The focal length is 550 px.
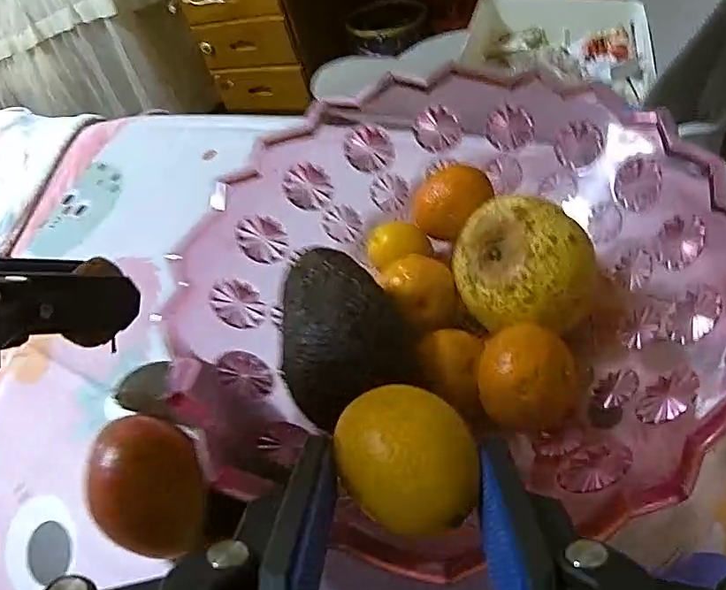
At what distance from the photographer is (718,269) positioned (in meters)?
0.201

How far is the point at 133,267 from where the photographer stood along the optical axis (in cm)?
37.6

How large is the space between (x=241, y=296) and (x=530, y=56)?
2.021 feet

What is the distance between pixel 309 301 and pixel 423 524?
0.131m

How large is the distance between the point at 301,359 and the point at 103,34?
152.4 cm

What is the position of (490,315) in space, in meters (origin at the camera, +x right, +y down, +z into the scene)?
(0.056, 0.009, 0.236)

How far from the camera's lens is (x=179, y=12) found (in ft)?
4.472

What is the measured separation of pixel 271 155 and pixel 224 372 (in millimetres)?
132

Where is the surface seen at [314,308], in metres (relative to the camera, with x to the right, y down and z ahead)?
(-0.020, 0.005, 0.217)

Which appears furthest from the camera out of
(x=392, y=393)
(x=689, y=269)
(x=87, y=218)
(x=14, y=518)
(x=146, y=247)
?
(x=87, y=218)

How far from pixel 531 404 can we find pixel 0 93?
2204 mm

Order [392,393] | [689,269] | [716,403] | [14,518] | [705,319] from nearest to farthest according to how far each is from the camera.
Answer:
[392,393]
[716,403]
[705,319]
[689,269]
[14,518]

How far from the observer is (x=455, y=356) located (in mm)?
226

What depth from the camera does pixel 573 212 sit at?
282 millimetres

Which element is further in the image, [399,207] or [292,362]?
[399,207]

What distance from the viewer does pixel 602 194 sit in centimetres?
27.1

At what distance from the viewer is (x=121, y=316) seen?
17.0cm

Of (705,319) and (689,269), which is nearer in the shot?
(705,319)

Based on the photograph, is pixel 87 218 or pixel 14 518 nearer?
pixel 14 518

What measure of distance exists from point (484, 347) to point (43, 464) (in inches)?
11.10

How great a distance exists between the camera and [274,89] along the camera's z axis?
142.7 centimetres

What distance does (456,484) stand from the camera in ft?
0.340

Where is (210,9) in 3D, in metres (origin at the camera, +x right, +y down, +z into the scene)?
(-0.412, -0.751, 1.249)
